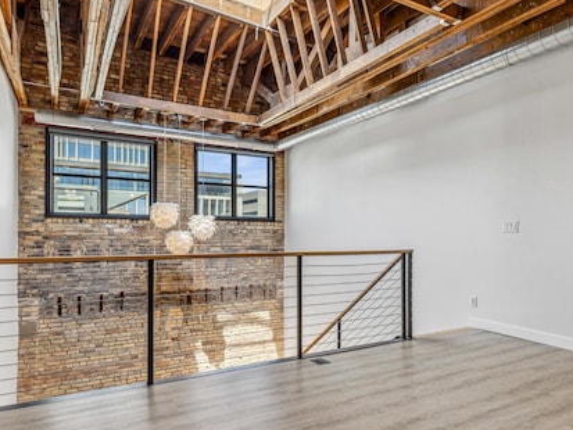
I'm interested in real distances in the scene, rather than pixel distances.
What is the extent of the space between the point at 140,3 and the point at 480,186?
5076mm

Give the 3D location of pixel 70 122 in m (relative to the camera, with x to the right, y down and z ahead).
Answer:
(-3.21, -1.37, 6.83)

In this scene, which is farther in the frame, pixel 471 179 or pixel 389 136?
pixel 389 136

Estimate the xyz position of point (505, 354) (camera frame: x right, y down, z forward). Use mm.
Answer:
(2026, 1287, 3799)

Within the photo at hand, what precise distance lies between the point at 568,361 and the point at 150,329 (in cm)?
353

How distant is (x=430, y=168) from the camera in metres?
5.48

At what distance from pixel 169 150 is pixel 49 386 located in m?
4.20

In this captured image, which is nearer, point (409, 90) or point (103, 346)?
point (409, 90)

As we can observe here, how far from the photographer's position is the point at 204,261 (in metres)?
8.02

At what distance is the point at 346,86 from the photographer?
5.39 meters

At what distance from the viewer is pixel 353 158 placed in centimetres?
704

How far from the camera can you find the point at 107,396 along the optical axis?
3.10m

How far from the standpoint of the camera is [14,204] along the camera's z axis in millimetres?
6685

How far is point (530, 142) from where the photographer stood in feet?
14.0

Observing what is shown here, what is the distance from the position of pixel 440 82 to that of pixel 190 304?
5493 millimetres

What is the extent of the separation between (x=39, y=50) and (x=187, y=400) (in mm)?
6211

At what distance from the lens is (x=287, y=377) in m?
3.39

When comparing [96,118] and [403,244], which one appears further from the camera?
[96,118]

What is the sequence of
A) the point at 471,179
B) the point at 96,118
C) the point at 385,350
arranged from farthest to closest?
the point at 96,118 > the point at 471,179 > the point at 385,350

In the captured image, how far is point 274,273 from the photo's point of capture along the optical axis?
8.64 meters

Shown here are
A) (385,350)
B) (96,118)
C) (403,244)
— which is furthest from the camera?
(96,118)

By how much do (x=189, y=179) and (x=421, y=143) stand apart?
4.34 metres

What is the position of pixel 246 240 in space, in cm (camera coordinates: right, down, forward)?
(-77, 51, 863)
